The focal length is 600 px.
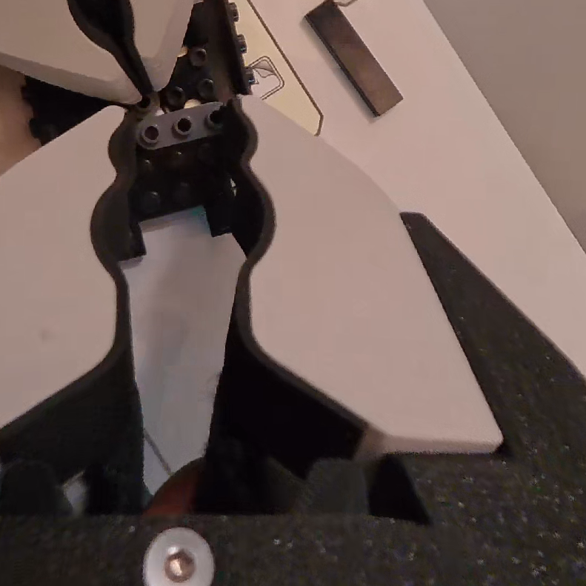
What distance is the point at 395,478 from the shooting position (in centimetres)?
7.0

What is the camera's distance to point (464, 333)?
82mm

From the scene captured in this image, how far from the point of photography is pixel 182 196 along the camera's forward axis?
5.55 inches

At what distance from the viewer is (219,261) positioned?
154 millimetres

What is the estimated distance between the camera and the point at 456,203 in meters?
0.165
